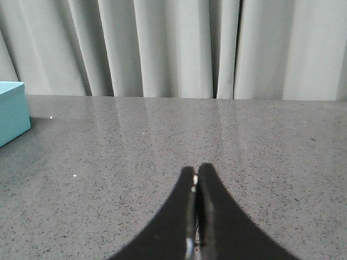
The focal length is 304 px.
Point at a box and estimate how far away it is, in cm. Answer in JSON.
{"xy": [12, 112], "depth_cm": 60.1}
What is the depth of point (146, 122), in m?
0.660
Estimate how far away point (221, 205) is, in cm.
8.3
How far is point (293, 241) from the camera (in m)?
0.348
